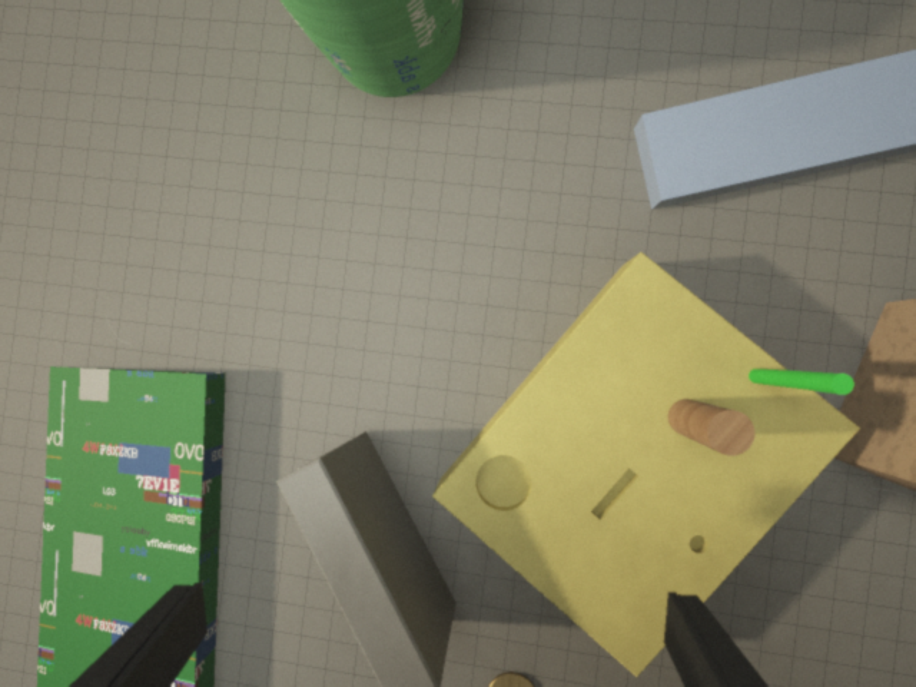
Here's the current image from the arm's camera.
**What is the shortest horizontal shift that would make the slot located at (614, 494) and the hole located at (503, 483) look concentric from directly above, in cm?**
3.7

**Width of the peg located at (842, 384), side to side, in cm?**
0.5

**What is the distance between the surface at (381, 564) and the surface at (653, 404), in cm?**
10.1

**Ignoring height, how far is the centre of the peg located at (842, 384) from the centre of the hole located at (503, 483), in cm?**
9.0

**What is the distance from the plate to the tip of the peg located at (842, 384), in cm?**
4.4

